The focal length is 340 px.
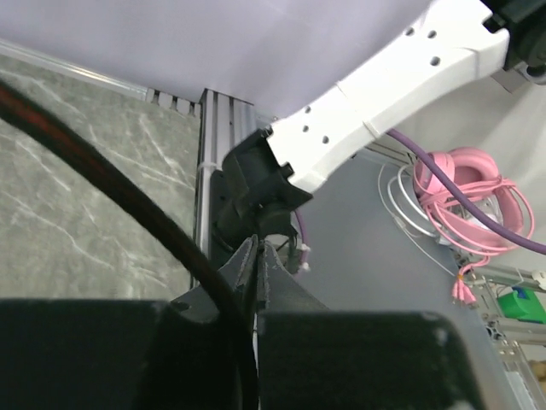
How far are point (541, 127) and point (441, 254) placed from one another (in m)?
0.552

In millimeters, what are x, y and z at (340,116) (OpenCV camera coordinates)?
(58, -76, 280)

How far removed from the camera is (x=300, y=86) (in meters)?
0.601

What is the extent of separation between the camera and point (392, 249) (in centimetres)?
57.0

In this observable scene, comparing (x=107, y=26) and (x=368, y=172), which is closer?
(x=107, y=26)

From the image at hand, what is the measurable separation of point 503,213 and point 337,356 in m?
0.718

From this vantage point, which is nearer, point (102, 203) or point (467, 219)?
point (102, 203)

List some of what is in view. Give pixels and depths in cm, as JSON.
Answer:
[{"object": "grey floor", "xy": [375, 247], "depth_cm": 55.4}, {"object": "green box", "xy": [523, 305], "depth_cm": 64.1}, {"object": "pink headset", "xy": [478, 183], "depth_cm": 57.1}]

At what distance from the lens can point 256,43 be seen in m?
0.527

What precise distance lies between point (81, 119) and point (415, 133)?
729 millimetres

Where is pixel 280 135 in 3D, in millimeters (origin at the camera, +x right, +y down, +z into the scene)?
(8, -66, 307)

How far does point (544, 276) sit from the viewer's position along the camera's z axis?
70.7 centimetres

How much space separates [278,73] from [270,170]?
33.2cm

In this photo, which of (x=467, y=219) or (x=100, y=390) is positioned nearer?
(x=100, y=390)

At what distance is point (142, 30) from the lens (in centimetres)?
49.1

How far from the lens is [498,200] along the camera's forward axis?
24.54 inches

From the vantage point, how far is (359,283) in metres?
0.488

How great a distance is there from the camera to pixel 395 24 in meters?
0.528
